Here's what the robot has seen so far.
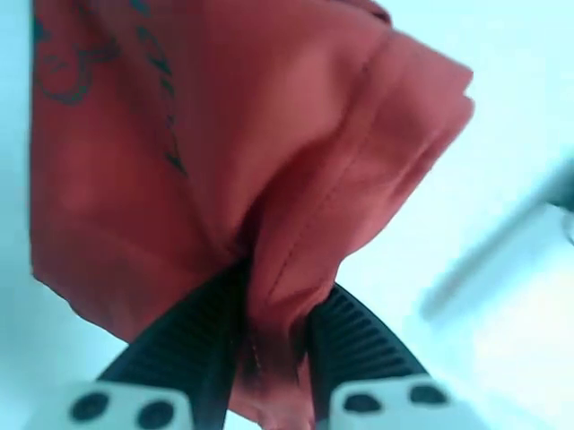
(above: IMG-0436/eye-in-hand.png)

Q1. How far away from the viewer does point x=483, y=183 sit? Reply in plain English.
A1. I'd say 189 mm.

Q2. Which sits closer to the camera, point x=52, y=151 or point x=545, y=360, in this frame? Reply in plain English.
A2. Point x=52, y=151 is closest.

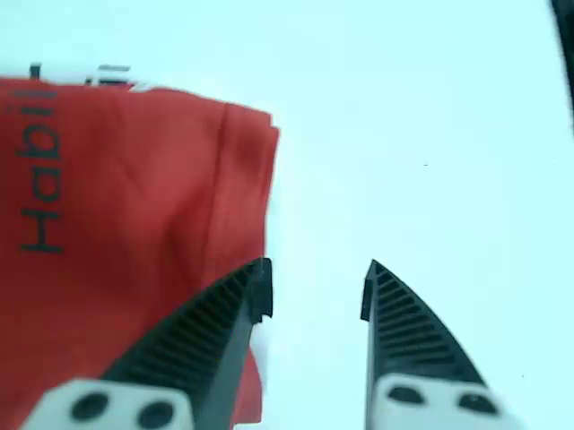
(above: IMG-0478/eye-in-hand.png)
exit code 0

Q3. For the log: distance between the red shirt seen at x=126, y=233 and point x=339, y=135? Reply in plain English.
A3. Straight line: 114 mm.

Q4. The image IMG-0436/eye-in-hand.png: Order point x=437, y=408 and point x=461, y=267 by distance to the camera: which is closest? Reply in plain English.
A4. That's point x=437, y=408.

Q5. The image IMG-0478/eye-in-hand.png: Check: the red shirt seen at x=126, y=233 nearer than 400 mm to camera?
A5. Yep

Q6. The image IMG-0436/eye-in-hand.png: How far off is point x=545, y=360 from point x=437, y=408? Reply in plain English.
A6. Around 183 mm.

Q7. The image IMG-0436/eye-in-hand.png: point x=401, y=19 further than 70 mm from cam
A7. Yep

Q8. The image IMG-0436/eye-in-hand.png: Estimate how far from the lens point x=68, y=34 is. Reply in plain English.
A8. About 164 mm from the camera.

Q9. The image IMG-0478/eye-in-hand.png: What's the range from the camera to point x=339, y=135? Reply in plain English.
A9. 211 mm or so.

